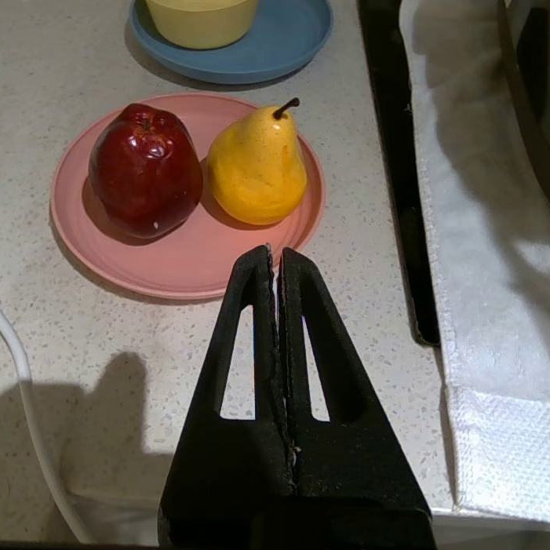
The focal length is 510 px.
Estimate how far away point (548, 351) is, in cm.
32.9
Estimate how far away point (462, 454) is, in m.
0.303
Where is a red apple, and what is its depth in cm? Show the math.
Pixel: (146, 179)
Edge pixels: (105, 129), (190, 214)
Size in the image = sqrt((190 - 105)^2 + (214 - 129)^2) = 120 px
Actual size: about 7.8 cm
Depth = focal length * actual size / size in the image = 510 * 7.8 / 120 = 33.1 cm
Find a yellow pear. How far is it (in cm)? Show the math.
Pixel: (258, 179)
Edge pixels: (250, 113), (262, 225)
Size in the image = sqrt((262 - 250)^2 + (225 - 113)^2) = 113 px
Actual size: about 7.8 cm
Depth = focal length * actual size / size in the image = 510 * 7.8 / 113 = 35.2 cm
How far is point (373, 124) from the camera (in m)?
0.442
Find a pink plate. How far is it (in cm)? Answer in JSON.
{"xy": [174, 267], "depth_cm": 35.9}
